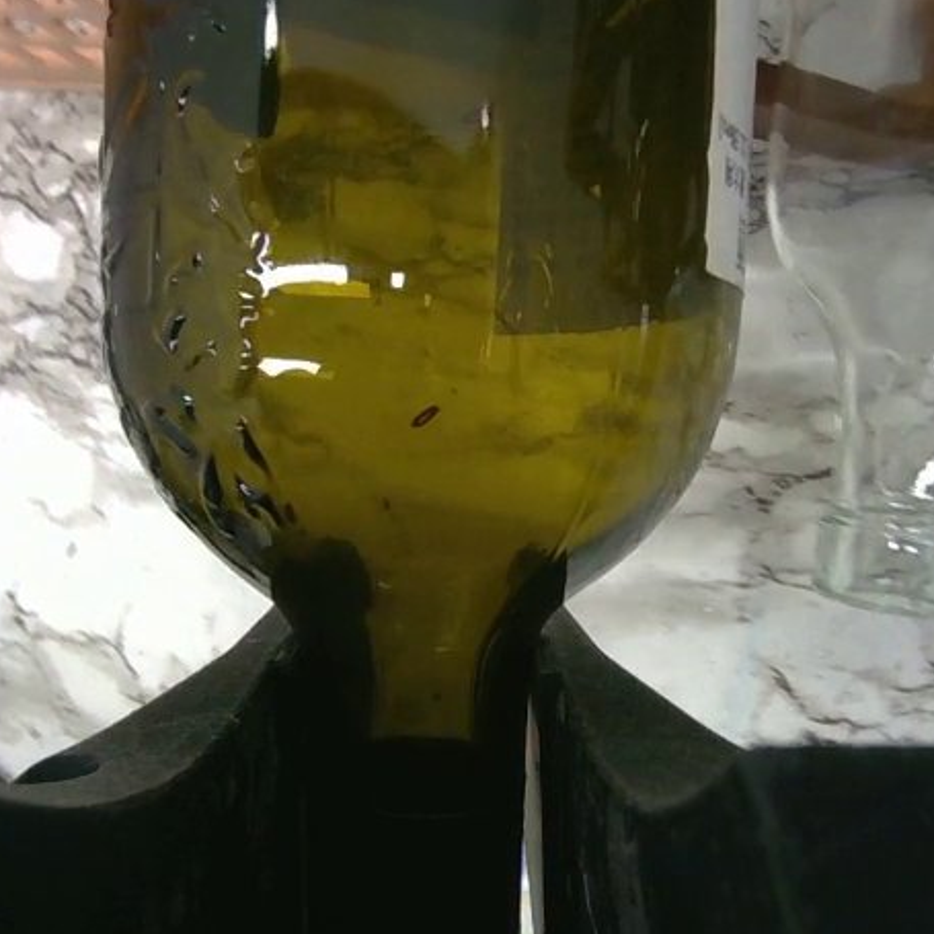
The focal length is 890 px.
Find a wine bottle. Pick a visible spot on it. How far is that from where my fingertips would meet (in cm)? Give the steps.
Where the fingertips would meet: pixel (431, 599), depth ≈ 14.9 cm
Wine bottle: pixel (423, 167), depth ≈ 8.7 cm
Forward = object depth - fingertip depth = 8.7 - 14.9 = -6.2 cm
Right of the fingertips ≈ 0.1 cm
Down from the fingertips ≈ -5.0 cm
Straight-line distance = √(forward² + right² + down²) = √((-6.2)² + 0.1² + (-5.0)²) = 8.0 cm
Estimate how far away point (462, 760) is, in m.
0.109
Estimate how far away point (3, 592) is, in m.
0.340
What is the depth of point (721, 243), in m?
0.096
